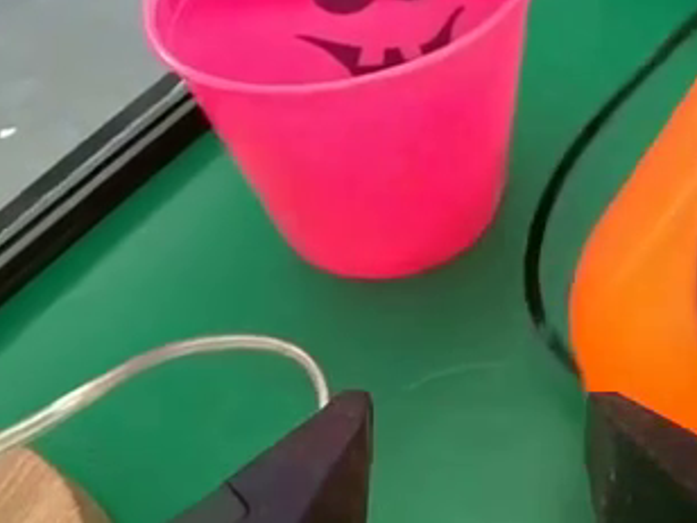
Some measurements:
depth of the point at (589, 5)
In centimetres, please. 41.9 centimetres
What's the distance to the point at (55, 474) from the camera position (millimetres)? 252 millimetres
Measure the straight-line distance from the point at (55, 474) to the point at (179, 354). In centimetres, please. 6.5 centimetres
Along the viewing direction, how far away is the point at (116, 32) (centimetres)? 225.7 centimetres
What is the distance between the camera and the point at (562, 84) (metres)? 0.380 metres
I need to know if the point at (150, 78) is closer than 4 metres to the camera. Yes
